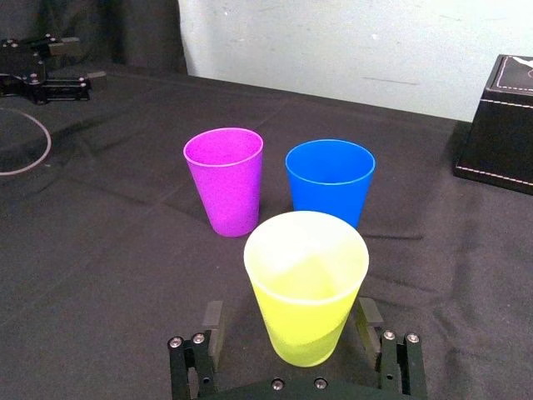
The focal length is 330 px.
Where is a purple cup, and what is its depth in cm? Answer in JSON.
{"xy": [225, 179], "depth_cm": 24.7}
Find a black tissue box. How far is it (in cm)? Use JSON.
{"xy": [500, 125], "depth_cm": 30.4}
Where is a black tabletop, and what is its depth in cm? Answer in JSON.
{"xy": [107, 233], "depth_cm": 31.0}
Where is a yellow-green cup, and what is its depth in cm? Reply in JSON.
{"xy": [306, 283], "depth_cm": 20.9}
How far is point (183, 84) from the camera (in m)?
0.63
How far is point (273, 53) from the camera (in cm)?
84.7
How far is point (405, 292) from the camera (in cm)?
24.4
